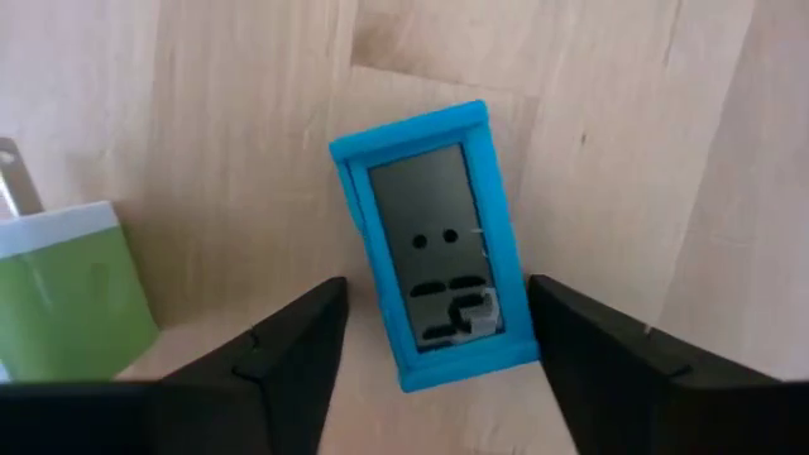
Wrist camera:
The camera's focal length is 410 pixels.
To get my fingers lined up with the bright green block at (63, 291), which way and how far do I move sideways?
Left 3 in.
